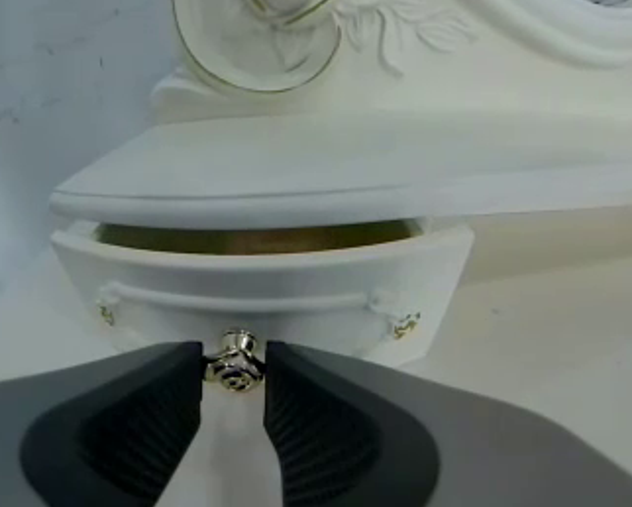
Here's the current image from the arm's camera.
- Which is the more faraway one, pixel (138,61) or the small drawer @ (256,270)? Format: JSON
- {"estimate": "pixel (138,61)"}
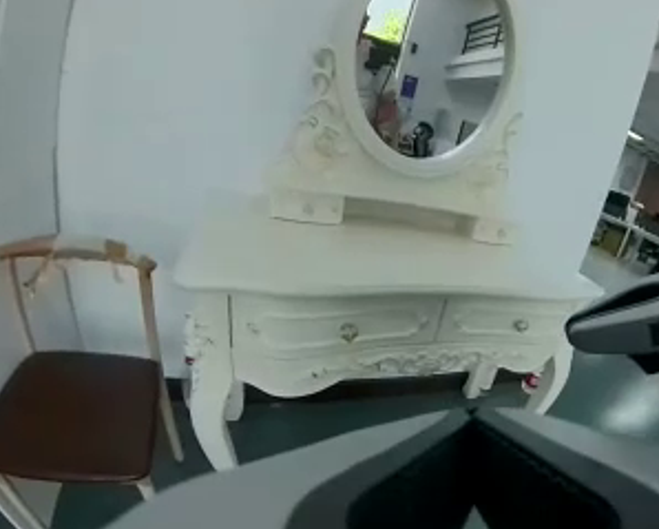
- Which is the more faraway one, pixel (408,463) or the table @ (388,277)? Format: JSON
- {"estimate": "table @ (388,277)"}
